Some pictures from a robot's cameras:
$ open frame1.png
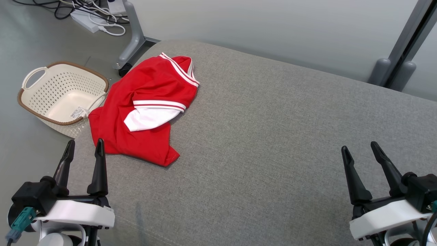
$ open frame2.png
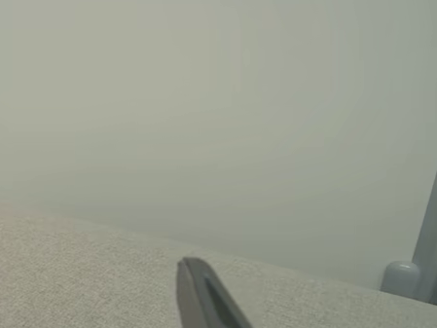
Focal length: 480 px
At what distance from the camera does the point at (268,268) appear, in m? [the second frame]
0.449 m
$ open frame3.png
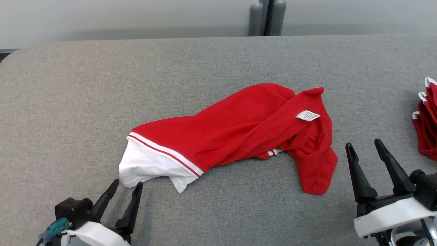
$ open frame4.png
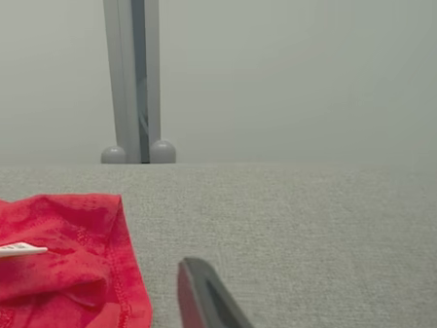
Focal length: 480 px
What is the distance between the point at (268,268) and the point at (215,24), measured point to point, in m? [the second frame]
0.344 m
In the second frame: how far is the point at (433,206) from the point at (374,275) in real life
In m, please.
0.118 m
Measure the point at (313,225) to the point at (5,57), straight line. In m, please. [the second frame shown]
0.556 m
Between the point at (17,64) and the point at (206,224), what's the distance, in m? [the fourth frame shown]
0.455 m
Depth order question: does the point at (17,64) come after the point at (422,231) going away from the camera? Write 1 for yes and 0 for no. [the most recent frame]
1
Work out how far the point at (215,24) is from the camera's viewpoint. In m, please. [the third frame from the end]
0.660 m
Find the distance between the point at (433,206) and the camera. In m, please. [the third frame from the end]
0.656 m
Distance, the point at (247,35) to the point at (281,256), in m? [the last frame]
0.424 m
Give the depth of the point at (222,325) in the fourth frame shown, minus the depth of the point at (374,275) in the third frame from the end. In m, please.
-0.620 m
